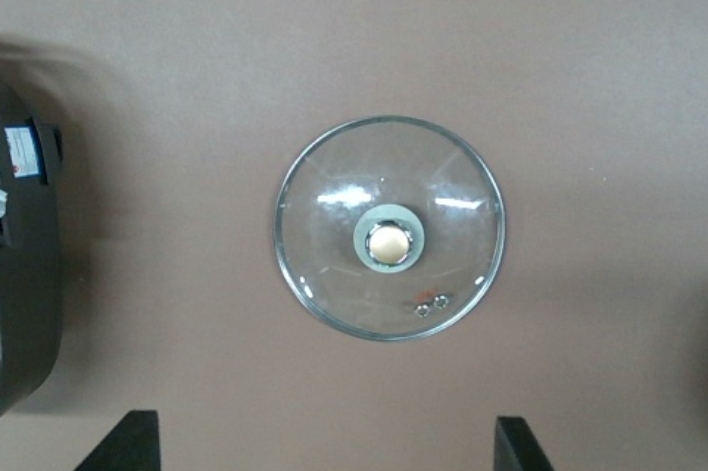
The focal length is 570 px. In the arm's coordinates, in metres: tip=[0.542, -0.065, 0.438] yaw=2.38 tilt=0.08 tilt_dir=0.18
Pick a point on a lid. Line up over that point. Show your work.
Lid: pixel (390, 214)
Going straight down, the gripper lands at: (372, 234)
Offset right in the picture ~ 0.018 m
Offset up in the picture ~ 0.019 m
Picture right, in the arm's axes = (cos(yaw), sin(yaw)) = (cos(2.38), sin(2.38)) = (-0.724, 0.690)
Picture up, in the arm's axes = (-sin(yaw), cos(yaw)) = (-0.690, -0.724)
Move = offset right * picture right + offset up * picture up = 0.018 * (-0.724, 0.690) + 0.019 * (-0.690, -0.724) = (-0.026, -0.001) m
Goal = tip + move = (0.542, -0.065) + (-0.026, -0.001) = (0.516, -0.066) m
Length of the move = sqrt((-0.026)**2 + (-0.001)**2) = 0.026 m
Lined up before the move (within 0.02 m)? 0.026 >= 0.02, so no
